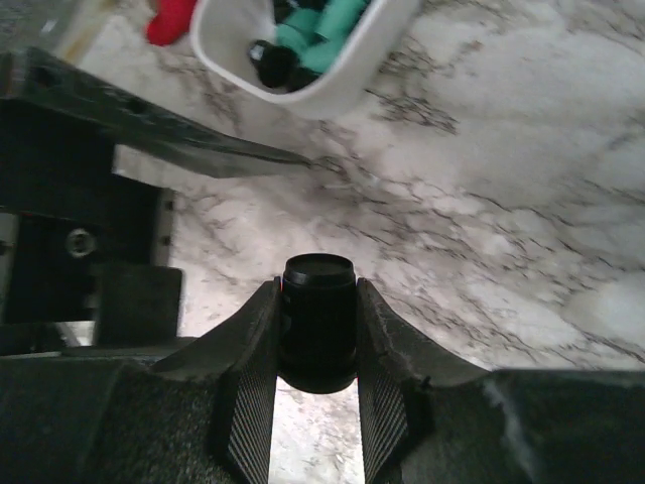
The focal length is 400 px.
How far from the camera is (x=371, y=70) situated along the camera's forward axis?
31.8cm

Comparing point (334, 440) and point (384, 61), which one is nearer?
point (334, 440)

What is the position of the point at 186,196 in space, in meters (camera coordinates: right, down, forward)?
(-0.139, -0.049, 0.399)

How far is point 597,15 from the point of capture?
26.8 cm

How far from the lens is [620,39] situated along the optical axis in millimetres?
260

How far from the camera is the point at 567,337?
9.75 inches

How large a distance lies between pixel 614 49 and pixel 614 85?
0.025 meters

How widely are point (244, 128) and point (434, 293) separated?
235mm

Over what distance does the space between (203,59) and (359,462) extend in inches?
13.36

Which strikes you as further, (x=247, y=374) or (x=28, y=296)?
(x=28, y=296)

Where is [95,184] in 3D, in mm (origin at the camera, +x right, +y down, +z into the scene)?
(-104, -27, 178)

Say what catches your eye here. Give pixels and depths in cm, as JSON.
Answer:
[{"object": "basket", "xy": [343, 90], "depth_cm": 30.0}]

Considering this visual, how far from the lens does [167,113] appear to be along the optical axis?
17.2 cm

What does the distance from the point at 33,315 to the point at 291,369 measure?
0.391 feet

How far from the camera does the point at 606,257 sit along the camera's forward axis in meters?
0.246

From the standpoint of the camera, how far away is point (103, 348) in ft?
0.548

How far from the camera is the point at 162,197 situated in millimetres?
219
